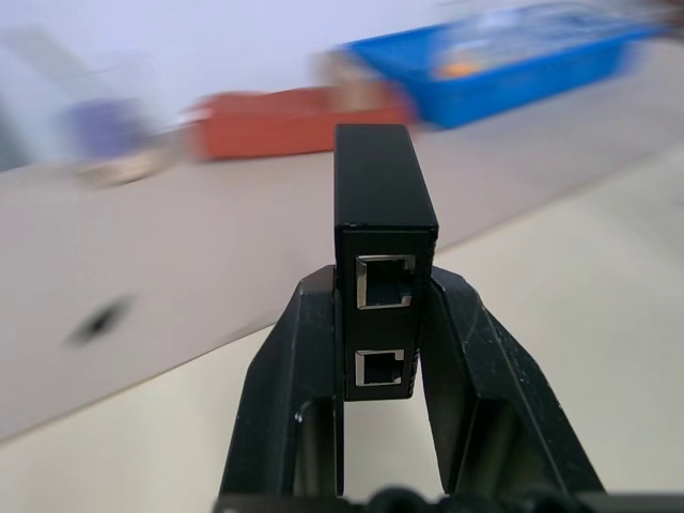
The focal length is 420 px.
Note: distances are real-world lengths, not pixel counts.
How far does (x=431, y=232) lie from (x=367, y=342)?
0.091 ft

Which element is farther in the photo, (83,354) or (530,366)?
(83,354)

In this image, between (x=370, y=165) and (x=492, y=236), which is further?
(x=492, y=236)

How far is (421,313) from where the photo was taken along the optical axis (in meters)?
0.08

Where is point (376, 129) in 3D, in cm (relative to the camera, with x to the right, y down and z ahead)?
(0.9, -3.2, 10.6)

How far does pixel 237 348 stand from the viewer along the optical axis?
0.870 feet

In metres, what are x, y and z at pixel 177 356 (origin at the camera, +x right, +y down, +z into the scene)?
(-0.103, 0.063, 0.265)

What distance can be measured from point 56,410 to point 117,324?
0.217ft

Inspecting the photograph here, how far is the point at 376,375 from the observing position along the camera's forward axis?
0.09 meters

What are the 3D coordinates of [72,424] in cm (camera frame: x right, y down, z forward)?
(-15.1, 9.4, 23.4)

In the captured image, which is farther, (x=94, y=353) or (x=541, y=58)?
(x=541, y=58)

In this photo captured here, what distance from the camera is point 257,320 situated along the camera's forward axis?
28.3 centimetres

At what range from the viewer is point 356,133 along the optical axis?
0.342 ft

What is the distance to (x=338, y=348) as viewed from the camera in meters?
0.07

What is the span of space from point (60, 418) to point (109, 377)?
3.2 cm

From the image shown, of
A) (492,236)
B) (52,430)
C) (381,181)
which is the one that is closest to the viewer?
(381,181)

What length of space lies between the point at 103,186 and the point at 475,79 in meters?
0.43

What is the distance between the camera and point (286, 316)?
0.07 metres

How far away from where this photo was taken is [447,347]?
0.229 ft

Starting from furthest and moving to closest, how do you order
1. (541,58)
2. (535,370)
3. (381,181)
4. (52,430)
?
(541,58), (52,430), (381,181), (535,370)

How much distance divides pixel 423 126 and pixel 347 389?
462mm

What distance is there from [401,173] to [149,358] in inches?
9.32

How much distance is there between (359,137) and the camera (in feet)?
0.34
